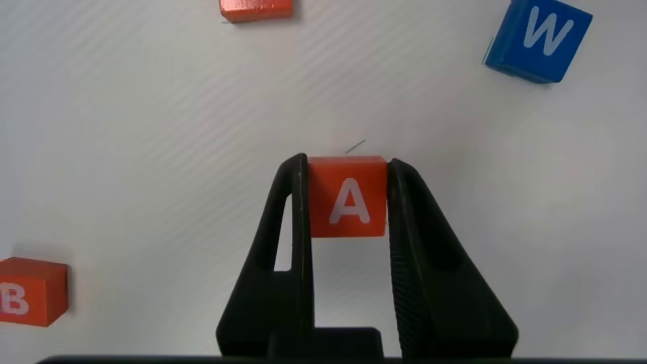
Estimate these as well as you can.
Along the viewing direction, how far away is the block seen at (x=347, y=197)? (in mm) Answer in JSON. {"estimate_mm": 122}
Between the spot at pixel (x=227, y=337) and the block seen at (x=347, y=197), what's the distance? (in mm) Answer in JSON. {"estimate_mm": 69}
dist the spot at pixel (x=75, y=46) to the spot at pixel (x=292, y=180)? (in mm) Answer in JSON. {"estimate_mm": 127}
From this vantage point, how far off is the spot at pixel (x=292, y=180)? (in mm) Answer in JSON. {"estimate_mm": 111}
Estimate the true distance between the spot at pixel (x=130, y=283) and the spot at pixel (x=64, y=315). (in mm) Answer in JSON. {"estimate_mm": 45}
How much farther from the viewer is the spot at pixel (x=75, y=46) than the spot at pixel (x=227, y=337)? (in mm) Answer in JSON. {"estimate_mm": 85}
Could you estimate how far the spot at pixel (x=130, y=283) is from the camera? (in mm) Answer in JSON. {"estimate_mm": 180}
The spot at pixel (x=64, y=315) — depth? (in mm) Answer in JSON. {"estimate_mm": 184}
